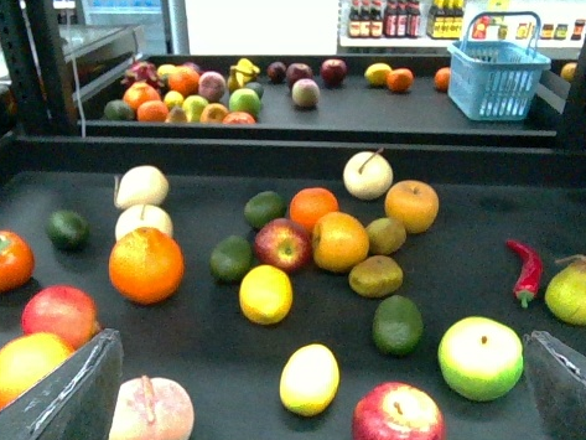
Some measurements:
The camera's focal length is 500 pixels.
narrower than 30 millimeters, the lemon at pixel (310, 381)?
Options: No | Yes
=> No
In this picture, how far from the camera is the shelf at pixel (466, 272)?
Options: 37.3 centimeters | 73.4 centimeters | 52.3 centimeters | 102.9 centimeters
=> 73.4 centimeters
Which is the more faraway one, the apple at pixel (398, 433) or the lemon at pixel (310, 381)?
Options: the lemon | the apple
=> the lemon
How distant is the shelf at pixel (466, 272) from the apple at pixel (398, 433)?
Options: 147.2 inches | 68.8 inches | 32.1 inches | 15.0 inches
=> 15.0 inches
